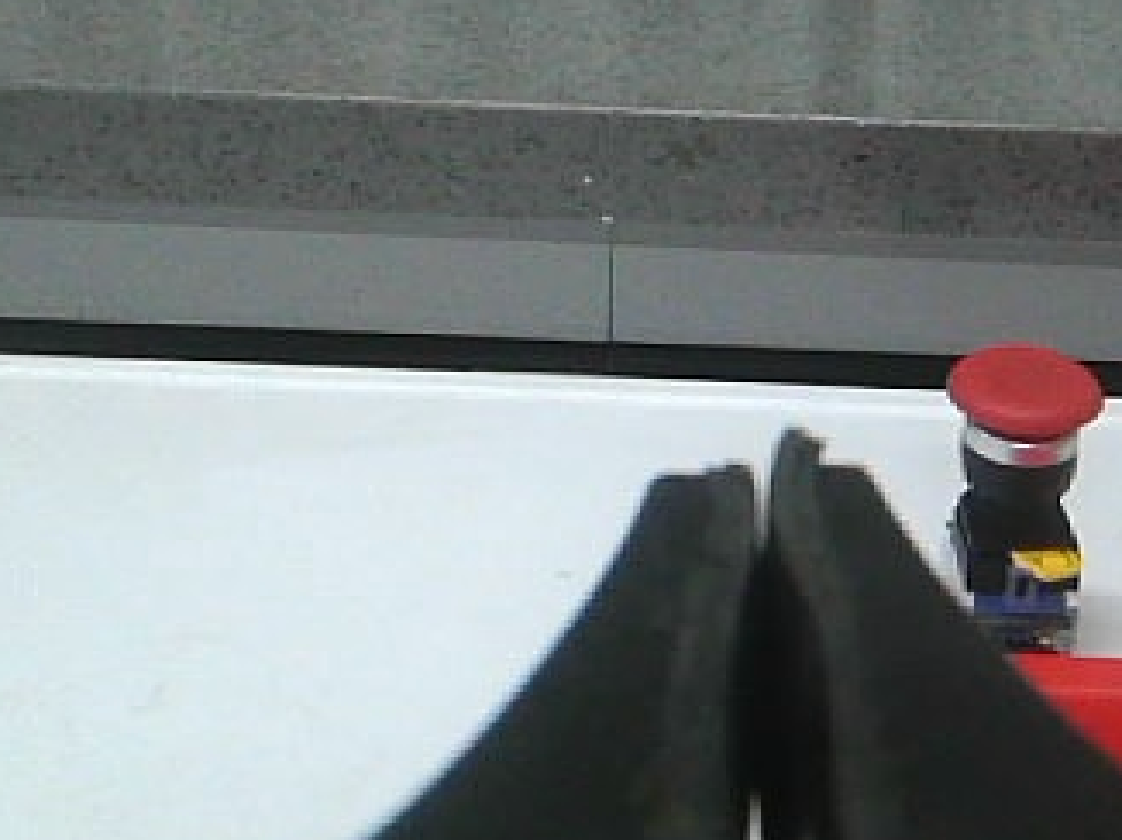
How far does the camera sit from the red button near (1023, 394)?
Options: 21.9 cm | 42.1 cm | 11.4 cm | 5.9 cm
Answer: 42.1 cm
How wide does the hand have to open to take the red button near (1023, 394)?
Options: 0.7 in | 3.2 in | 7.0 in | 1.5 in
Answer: 1.5 in
